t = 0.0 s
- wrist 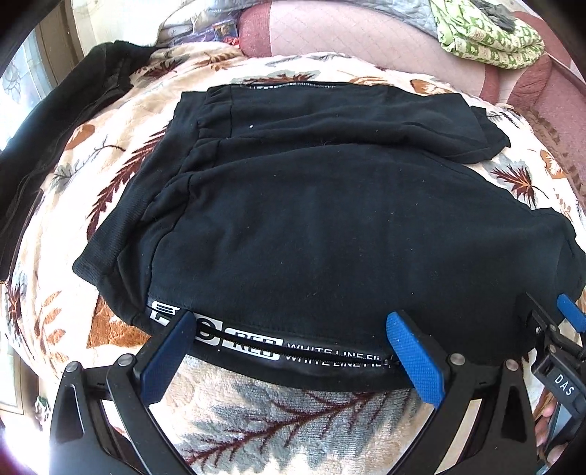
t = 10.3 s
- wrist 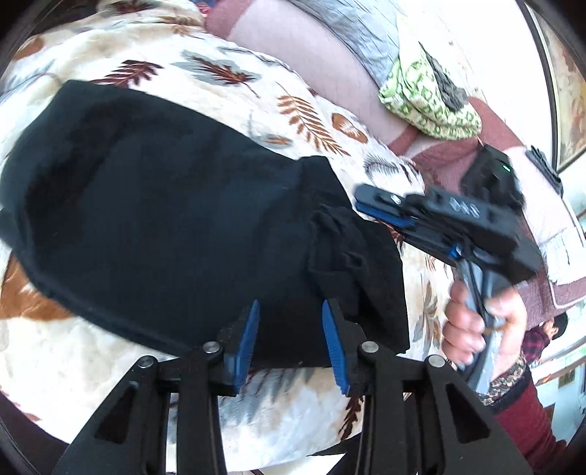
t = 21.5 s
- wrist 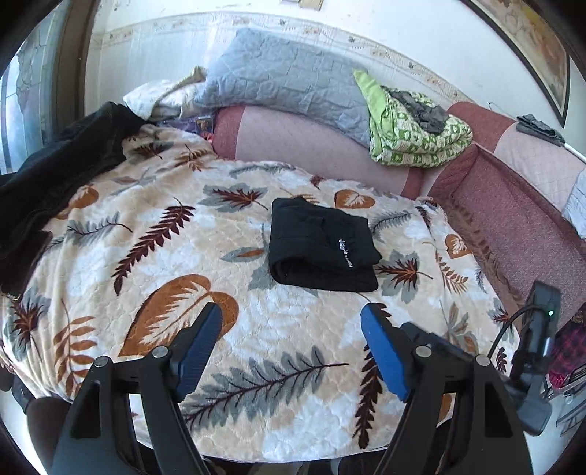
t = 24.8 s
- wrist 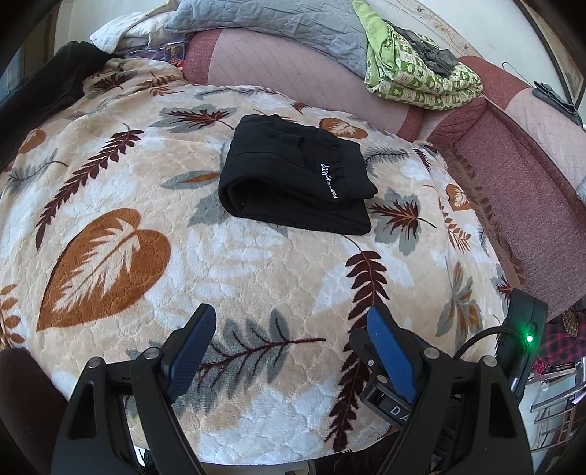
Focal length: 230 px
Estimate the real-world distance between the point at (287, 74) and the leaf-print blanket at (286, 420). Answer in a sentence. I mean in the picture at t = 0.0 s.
That's roughly 41.9 cm.
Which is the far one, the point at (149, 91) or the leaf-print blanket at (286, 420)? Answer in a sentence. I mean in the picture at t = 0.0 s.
The point at (149, 91) lies farther out.
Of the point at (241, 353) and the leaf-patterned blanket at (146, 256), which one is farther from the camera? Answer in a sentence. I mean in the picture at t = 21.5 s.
The leaf-patterned blanket at (146, 256), it's more distant.
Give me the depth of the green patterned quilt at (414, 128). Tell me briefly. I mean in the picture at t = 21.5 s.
55.5 cm, roughly.
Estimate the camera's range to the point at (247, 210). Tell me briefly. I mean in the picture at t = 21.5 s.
Estimated at 43.6 cm.
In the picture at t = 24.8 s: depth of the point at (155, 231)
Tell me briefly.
Maybe 18.6 cm.
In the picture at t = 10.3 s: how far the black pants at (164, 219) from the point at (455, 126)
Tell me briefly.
Somewhere around 84.2 cm.
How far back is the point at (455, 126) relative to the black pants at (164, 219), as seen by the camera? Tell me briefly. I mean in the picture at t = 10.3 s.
By about 41.2 cm.
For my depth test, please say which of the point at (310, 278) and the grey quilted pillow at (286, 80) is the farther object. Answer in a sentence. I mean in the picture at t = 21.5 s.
The grey quilted pillow at (286, 80) is more distant.
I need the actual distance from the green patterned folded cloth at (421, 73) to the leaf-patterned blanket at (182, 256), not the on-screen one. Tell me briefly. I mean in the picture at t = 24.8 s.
roughly 66.6 cm
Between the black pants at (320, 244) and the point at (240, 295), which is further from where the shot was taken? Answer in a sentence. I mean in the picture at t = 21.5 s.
The black pants at (320, 244) are further.
